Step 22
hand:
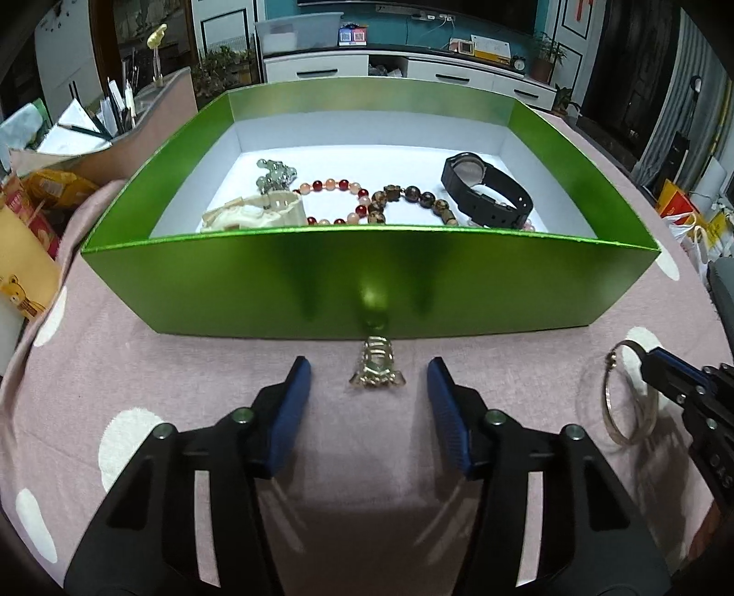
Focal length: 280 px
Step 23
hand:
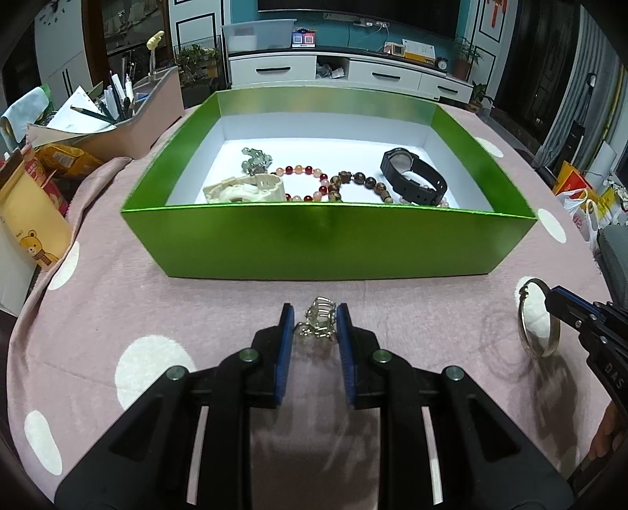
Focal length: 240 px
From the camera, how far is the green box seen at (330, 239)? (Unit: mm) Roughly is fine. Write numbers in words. one hundred thirty millimetres
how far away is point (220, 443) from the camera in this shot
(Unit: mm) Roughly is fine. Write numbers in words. thirty-seven millimetres
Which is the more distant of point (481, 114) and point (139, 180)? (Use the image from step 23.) point (481, 114)
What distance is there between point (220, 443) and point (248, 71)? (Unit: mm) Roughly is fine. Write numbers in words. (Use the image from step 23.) one thousand eight hundred thirty-three millimetres
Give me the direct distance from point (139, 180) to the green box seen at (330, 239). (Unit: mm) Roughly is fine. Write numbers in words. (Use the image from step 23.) one hundred twenty-nine millimetres
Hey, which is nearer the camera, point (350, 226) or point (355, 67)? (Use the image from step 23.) point (350, 226)
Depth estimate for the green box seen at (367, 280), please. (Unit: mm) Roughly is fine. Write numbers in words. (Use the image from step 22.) ninety-five millimetres
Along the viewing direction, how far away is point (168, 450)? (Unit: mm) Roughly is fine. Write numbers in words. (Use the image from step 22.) fifty-five millimetres
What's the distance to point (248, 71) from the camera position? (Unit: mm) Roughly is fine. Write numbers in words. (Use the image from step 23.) one thousand two hundred ninety millimetres
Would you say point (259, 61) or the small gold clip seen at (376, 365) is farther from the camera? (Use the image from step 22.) point (259, 61)
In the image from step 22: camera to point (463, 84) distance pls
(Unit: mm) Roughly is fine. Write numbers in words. one thousand three hundred eighty-four millimetres
